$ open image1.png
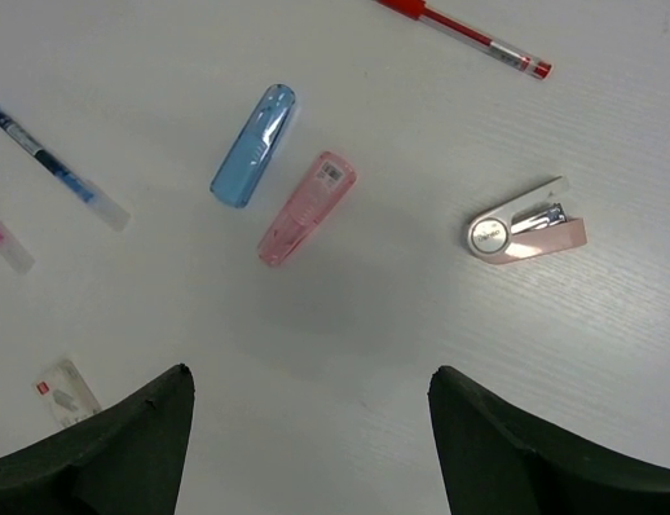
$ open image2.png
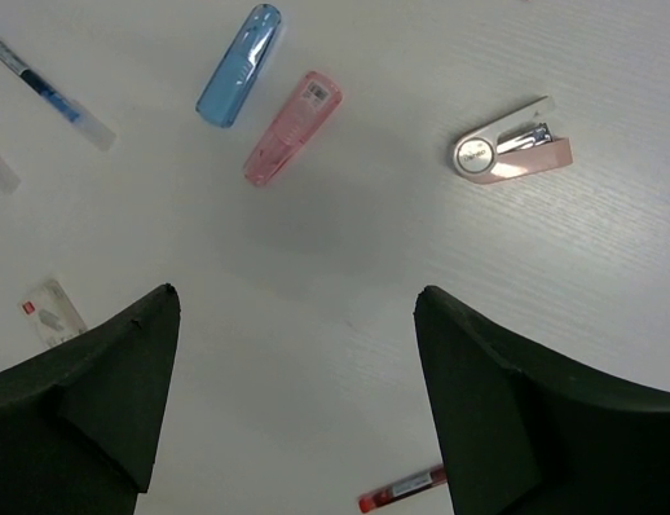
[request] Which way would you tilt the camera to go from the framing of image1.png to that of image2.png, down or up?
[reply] down
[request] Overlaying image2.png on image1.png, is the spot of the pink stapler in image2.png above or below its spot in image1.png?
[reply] above
